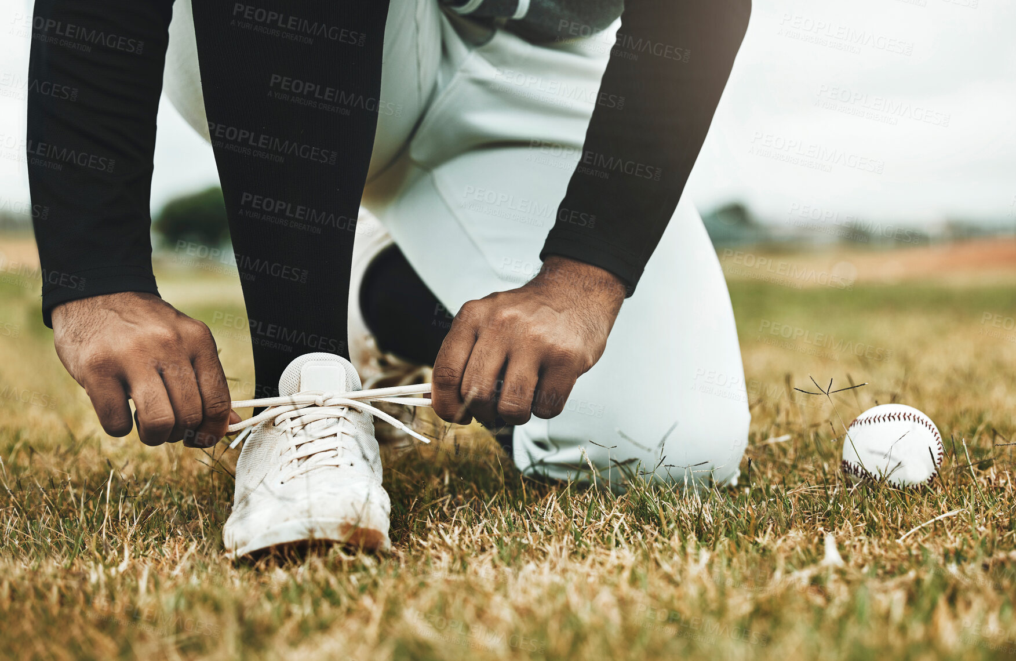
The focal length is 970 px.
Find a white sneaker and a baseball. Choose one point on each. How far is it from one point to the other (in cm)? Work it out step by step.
White sneaker: at (314, 461), depth ≈ 64.3 cm
Baseball: at (892, 446), depth ≈ 75.2 cm
Offset across the image ≈ 42.5 cm
Depth offset = 75.2 - 64.3 = 10.9 cm
Distance = sqrt(offset across the image^2 + depth offset^2) = sqrt(42.5^2 + 10.9^2) = 43.9 cm
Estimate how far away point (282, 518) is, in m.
0.585
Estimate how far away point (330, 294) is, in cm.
72.2
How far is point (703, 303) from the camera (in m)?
0.890
